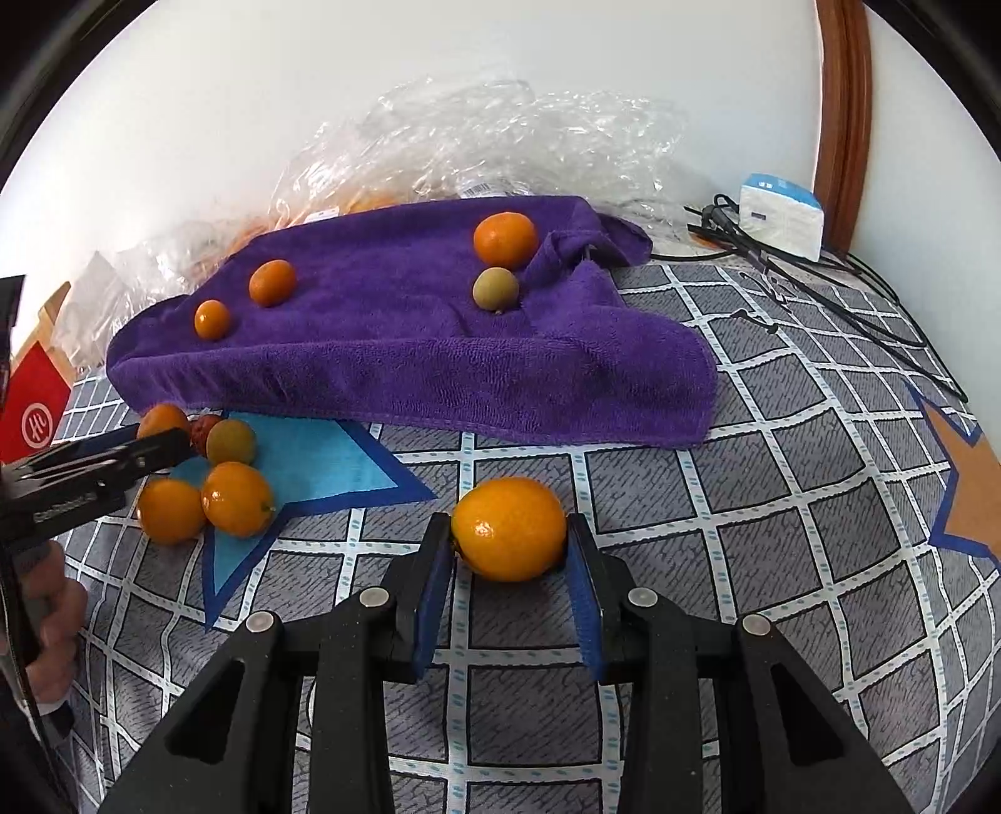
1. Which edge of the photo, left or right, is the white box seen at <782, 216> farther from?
left
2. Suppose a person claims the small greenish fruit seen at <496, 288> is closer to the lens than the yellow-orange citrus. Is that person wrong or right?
wrong
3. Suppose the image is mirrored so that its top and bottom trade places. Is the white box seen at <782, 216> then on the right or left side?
right
